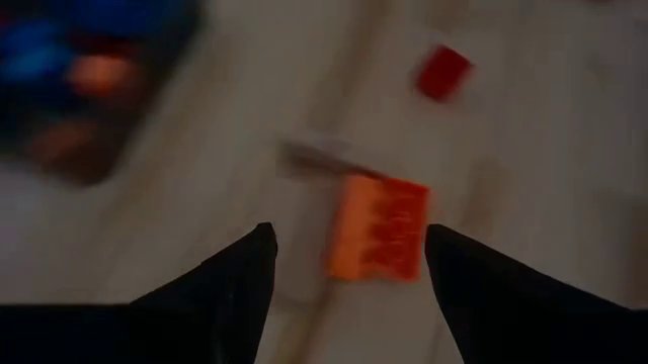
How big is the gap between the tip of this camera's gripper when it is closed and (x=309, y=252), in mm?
102

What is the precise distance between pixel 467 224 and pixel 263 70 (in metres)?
0.20

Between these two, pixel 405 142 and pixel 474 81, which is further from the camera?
pixel 474 81

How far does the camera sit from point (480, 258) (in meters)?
0.08

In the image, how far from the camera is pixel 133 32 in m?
0.22

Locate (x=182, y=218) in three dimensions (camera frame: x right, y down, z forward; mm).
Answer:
(-97, 23, 222)

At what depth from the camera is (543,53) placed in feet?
0.97

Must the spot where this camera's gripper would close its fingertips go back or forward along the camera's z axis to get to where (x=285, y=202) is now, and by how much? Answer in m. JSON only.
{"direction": "forward", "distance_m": 0.106}

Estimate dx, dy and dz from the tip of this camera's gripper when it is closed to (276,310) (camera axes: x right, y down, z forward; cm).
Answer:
(-4.2, 6.2, 10.0)

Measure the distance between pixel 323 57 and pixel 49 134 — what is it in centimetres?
19.7

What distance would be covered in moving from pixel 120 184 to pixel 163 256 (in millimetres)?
60

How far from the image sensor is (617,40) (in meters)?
0.31

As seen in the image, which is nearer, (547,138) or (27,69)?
(27,69)

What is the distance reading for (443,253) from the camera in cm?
9.3

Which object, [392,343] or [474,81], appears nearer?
[392,343]

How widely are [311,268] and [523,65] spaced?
0.26m

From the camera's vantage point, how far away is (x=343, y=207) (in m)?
0.20

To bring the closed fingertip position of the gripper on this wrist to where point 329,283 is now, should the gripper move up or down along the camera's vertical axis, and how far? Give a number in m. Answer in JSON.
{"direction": "down", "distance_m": 0.047}

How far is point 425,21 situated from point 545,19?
120 millimetres

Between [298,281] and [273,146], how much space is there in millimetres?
100

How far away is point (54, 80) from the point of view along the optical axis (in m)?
0.21

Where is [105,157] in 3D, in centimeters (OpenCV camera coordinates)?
(-14.6, -1.8, 21.5)

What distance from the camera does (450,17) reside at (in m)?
0.30

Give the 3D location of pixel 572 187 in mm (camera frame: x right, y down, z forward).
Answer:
(196, 2, 258)

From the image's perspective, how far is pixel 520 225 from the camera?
0.799 ft
